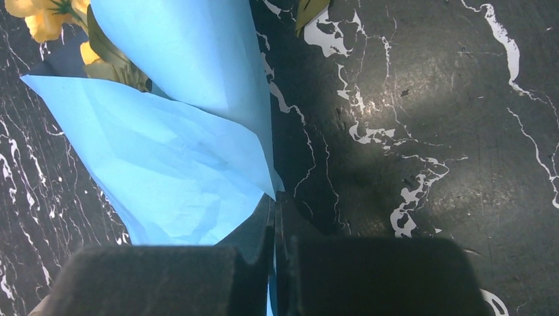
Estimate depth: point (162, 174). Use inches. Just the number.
7.2

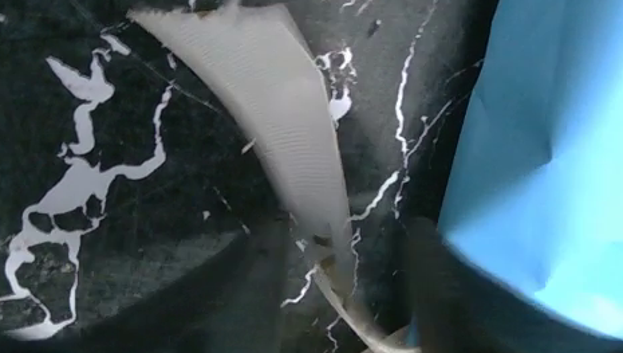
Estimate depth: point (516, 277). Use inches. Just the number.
5.4

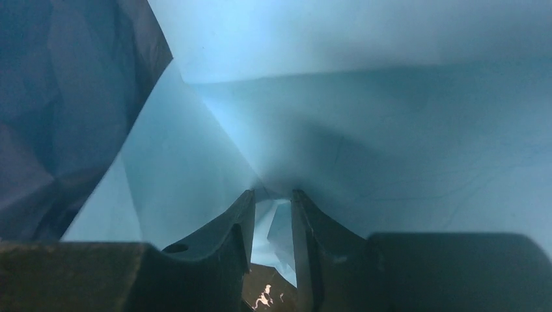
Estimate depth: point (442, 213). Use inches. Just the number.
4.5

